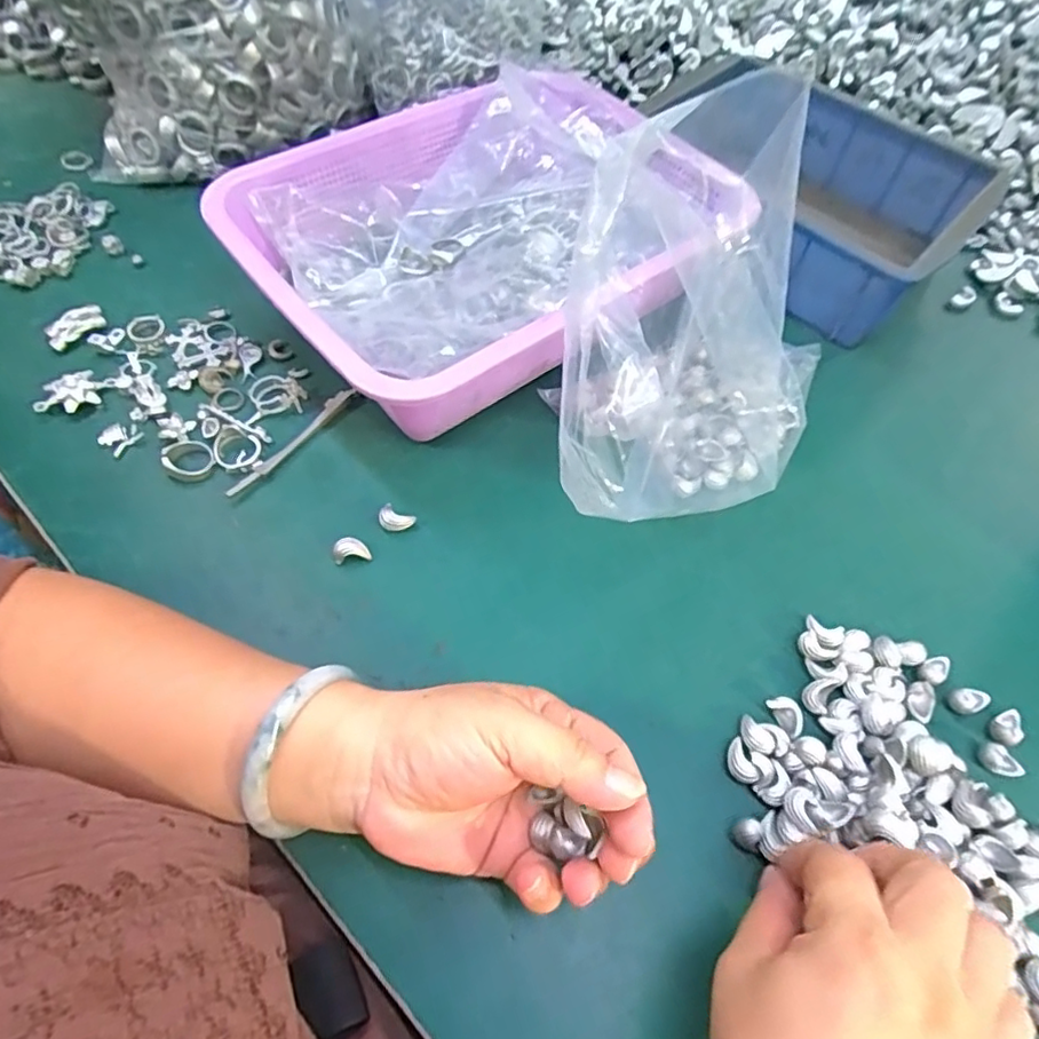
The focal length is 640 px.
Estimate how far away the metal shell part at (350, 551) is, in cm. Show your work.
Endpoints: (332, 553), (371, 553)
Actual size ≈ 2.1 cm
Apparent size = 371 − 332 = 39 px
Distance from the camera = focal length × actual size / apparent size = 640 × 2.1 / 39 = 34.5 cm
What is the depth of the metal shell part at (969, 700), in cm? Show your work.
Endpoints: (946, 700), (991, 700)
Actual size ≈ 2.3 cm
Apparent size = 991 − 946 = 45 px
Distance from the camera = focal length × actual size / apparent size = 640 × 2.3 / 45 = 32.7 cm
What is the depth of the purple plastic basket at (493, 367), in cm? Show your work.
Endpoints: (233, 259), (641, 118)
Actual size ≈ 28.5 cm
Apparent size = √((641 − 233)² + (259 − 118)²) = 432 px
Distance from the camera = focal length × actual size / apparent size = 640 × 28.5 / 432 = 42.2 cm
